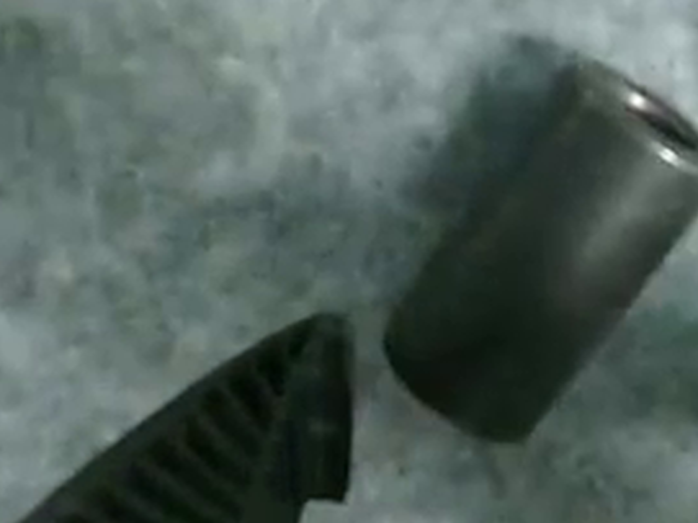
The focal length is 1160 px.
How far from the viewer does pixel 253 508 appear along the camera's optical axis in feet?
0.35

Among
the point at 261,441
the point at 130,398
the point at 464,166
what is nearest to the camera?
the point at 261,441

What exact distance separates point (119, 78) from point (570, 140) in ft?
0.18

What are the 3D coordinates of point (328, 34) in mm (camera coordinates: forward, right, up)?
(130, -2, 26)

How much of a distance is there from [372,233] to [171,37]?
0.108ft

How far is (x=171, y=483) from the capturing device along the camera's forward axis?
10.3cm

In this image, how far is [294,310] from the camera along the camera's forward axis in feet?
0.48

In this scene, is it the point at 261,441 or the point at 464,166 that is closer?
the point at 261,441

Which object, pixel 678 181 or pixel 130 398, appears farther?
pixel 130 398

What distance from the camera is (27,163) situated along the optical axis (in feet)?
0.48

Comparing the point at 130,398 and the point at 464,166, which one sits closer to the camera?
the point at 464,166

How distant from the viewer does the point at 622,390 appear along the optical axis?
0.458 ft

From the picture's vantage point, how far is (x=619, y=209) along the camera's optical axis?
11.6 cm

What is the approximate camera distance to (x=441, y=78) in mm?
129

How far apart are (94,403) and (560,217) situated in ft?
0.23

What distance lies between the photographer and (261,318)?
0.15 metres

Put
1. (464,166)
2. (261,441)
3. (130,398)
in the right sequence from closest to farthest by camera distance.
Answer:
(261,441) < (464,166) < (130,398)

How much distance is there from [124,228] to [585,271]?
5.9cm

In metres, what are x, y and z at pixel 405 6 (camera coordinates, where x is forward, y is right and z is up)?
(0.127, 0.006, 0.028)

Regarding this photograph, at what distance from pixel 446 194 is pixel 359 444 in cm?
3.6

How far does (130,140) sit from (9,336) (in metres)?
0.03

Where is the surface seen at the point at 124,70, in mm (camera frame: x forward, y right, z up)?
(138, -26, 23)

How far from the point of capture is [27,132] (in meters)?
0.14
